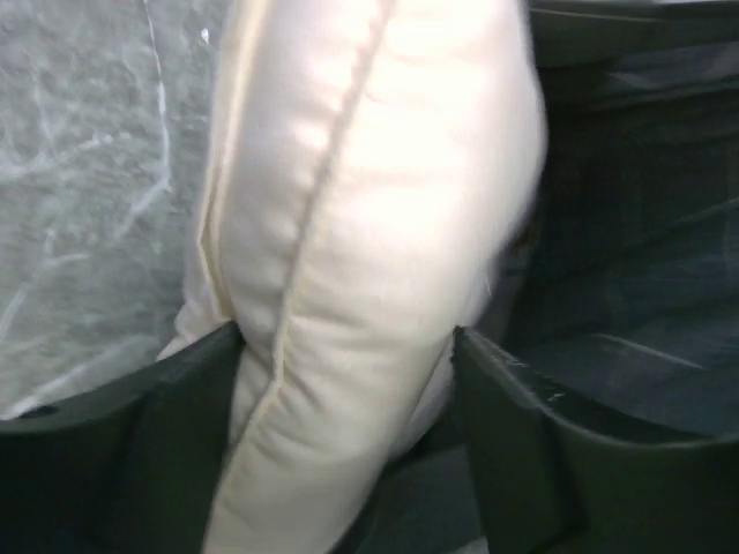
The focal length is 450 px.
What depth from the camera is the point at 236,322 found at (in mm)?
140

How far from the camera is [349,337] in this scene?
133 millimetres

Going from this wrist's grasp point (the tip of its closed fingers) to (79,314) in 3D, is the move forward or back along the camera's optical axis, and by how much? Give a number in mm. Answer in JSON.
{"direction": "forward", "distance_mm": 155}

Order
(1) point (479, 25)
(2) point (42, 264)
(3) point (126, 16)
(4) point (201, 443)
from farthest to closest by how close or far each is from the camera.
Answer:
(3) point (126, 16) > (2) point (42, 264) > (1) point (479, 25) > (4) point (201, 443)

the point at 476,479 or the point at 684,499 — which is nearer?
the point at 684,499

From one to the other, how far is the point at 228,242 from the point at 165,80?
0.341 m

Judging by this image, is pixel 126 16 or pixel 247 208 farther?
pixel 126 16

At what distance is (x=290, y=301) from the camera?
13.0 centimetres

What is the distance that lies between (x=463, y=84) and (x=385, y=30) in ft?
0.093

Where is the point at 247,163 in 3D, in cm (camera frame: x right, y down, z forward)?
(-3.4, -3.3, 12.8)

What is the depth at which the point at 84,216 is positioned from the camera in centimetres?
32.2

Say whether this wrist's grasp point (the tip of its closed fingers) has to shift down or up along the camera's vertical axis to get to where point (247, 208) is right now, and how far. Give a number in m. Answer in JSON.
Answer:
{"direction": "up", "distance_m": 0.038}

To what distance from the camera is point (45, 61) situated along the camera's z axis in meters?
0.328

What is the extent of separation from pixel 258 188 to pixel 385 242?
3.9 cm

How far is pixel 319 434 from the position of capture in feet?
0.449

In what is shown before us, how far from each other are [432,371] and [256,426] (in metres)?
0.058

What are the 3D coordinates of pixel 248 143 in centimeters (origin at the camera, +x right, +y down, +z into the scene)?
(-3.4, -3.8, 12.7)

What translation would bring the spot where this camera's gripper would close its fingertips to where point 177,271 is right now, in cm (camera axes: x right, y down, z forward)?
(-14.8, -2.4, 21.4)

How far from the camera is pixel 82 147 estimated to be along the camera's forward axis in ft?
1.090

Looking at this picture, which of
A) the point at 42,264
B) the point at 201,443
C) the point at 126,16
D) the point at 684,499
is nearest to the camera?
the point at 684,499

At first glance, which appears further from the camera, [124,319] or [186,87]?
[186,87]

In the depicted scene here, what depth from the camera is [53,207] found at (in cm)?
30.9

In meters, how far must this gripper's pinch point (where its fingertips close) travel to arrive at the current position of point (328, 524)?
0.066

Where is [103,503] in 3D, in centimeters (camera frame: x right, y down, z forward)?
(-4.2, 3.6, 7.1)

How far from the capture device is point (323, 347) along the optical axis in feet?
0.434

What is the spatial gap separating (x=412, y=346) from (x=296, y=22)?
9.8cm

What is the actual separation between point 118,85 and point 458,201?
0.349m
